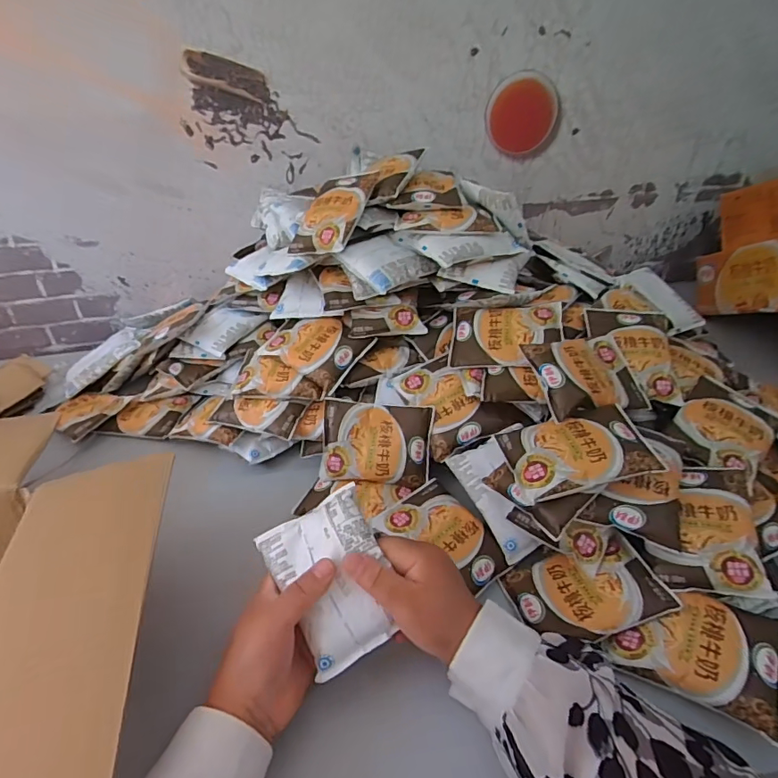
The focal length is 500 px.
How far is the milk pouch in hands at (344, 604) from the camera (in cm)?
41.1
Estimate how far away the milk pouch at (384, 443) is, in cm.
58.6
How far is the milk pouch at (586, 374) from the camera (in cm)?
55.0
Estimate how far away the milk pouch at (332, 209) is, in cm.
64.2
